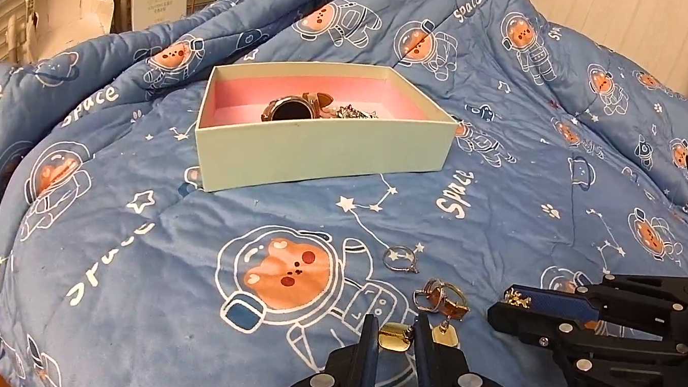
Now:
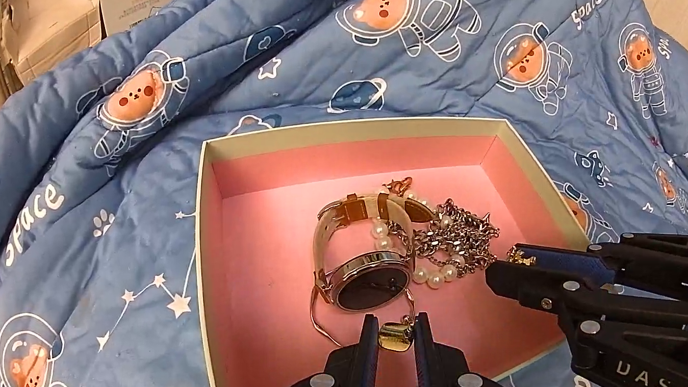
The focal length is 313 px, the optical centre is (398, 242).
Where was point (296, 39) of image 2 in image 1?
[268, 39]
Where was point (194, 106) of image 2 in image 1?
[202, 73]
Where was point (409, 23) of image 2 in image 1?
[334, 25]
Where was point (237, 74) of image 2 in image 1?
[231, 58]
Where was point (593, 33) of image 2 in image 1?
[476, 25]
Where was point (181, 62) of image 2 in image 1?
[201, 41]
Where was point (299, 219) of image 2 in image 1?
[259, 113]
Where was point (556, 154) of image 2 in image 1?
[447, 104]
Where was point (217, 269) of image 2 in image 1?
[210, 114]
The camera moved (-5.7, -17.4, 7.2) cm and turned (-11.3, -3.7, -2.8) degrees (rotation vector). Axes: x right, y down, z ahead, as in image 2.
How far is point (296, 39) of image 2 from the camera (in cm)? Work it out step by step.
In image 1: (268, 39)
Lens distortion: too large to triangulate
Depth by eye ~ 20.7 cm
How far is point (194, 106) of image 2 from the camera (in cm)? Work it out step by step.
In image 1: (202, 73)
Lens distortion: too large to triangulate
Depth by eye ~ 18.8 cm
